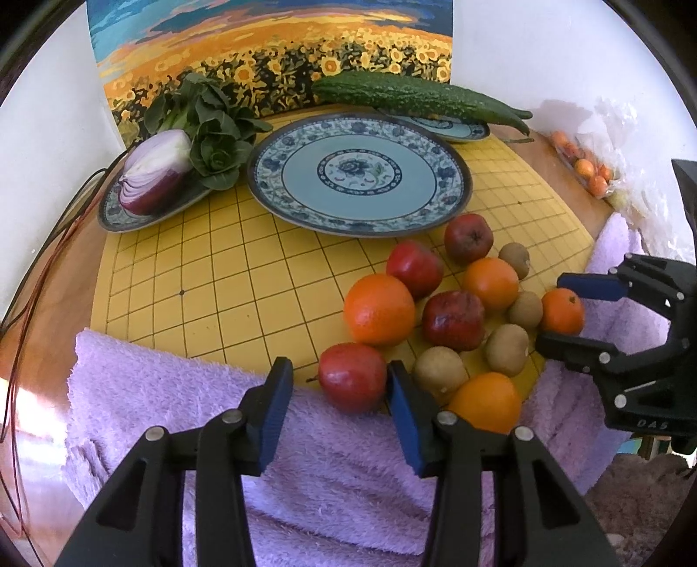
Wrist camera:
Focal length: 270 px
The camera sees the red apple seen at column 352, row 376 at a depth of 9.9 cm.
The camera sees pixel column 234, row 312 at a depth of 14.3 cm.
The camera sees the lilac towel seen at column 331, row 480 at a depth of 9.7 cm.
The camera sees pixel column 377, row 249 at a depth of 16.3 cm.
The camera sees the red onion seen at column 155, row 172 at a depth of 14.4 cm.
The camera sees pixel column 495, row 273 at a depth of 12.3 cm.
